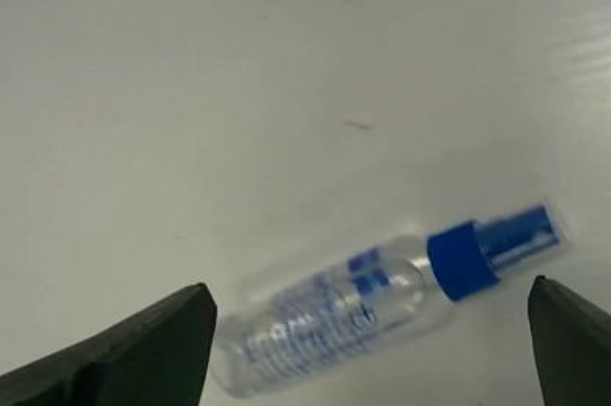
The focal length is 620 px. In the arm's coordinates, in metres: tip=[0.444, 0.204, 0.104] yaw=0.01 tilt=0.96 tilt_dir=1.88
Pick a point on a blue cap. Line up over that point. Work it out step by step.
Blue cap: pixel (471, 254)
Where the gripper would land: (442, 280)
Offset right in the image ≈ 0.010 m
Offset up in the image ≈ 0.008 m
Image right, in the arm's axes = (cos(yaw), sin(yaw)) = (cos(0.01), sin(0.01)) = (1.000, 0.010)
Image up, in the arm's axes = (-sin(yaw), cos(yaw)) = (-0.010, 1.000)
Move = offset right · image right + offset up · image up = 0.010 · (1.000, 0.010) + 0.008 · (-0.010, 1.000) = (0.010, 0.008) m
Goal = tip + move = (0.444, 0.204) + (0.010, 0.008) = (0.454, 0.212) m
Length of the move = √(0.010² + 0.008²) = 0.013 m
Lined up to begin with (within 0.02 m)? 0.013 < 0.02, so yes
